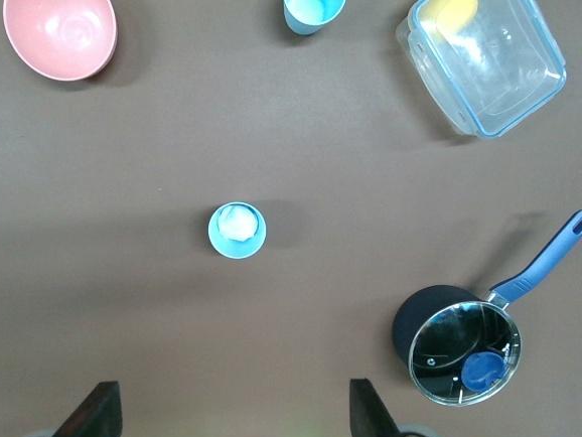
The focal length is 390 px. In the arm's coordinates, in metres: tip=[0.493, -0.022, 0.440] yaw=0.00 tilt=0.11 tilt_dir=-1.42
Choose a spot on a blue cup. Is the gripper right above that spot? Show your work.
Blue cup: pixel (236, 226)
Spot straight below the gripper: (247, 217)
Offset right in the image ≈ -0.017 m
Offset up in the image ≈ -0.013 m
Image right, in the arm's axes = (cos(yaw), sin(yaw)) = (cos(0.00), sin(0.00)) = (1.000, 0.000)
Image up, in the arm's axes = (-sin(yaw), cos(yaw)) = (0.000, 1.000)
Move = offset right · image right + offset up · image up = -0.017 · (1.000, 0.000) + (-0.013) · (0.000, 1.000) = (-0.017, -0.013) m
Target = tip + move = (0.493, -0.022) + (-0.017, -0.013) = (0.476, -0.035) m
Length of the move = √((-0.017)² + (-0.013)²) = 0.021 m
Lined up (within 0.02 m)? 0.021 ≥ 0.02, so no
